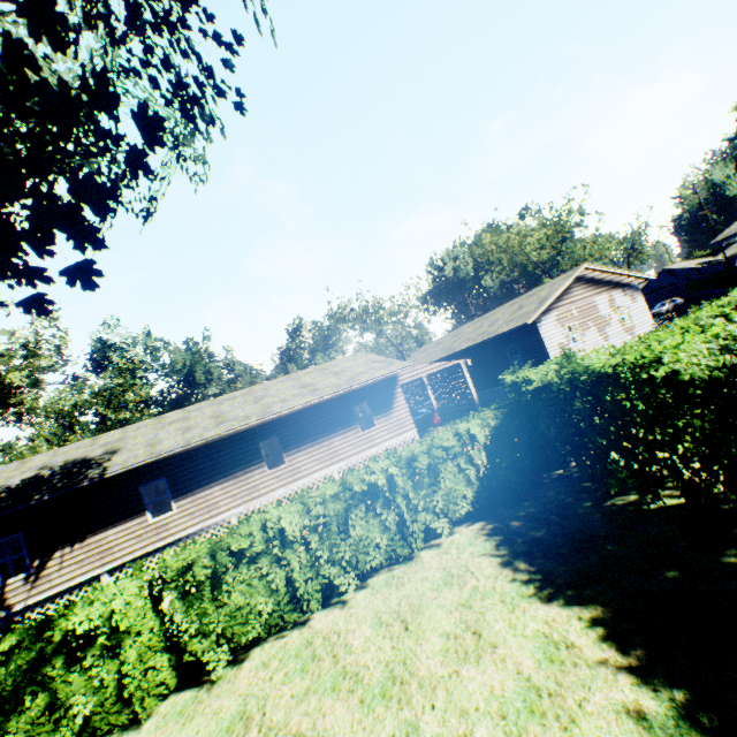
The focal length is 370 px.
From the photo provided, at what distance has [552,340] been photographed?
71.5 ft

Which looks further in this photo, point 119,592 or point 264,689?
point 119,592

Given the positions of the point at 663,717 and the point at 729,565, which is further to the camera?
the point at 729,565

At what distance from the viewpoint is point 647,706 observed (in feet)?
11.9

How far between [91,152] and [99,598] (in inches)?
487

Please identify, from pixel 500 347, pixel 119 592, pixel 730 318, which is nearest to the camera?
pixel 119 592

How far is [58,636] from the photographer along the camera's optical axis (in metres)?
5.77

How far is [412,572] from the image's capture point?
25.3ft

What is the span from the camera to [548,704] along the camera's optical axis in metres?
4.00

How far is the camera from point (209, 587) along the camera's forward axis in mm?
6828

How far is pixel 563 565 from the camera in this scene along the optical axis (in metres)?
6.16

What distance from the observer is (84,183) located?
22.9 feet

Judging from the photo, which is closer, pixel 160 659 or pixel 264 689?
pixel 264 689

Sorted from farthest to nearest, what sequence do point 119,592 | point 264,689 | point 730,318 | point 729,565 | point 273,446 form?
1. point 273,446
2. point 730,318
3. point 119,592
4. point 264,689
5. point 729,565

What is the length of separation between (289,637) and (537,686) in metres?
4.70

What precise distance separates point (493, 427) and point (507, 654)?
5490 mm

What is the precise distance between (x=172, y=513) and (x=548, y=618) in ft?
50.5

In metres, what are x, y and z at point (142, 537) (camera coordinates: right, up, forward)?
(-9.32, -6.95, 15.18)

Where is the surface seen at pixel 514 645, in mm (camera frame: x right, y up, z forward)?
(1952, -3711, 4938)

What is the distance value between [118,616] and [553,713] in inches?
256

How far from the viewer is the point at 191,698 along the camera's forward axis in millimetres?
6348

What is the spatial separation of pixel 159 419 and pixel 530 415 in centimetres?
1872

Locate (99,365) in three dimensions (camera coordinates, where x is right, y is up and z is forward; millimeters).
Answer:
(-57326, 614, 78562)
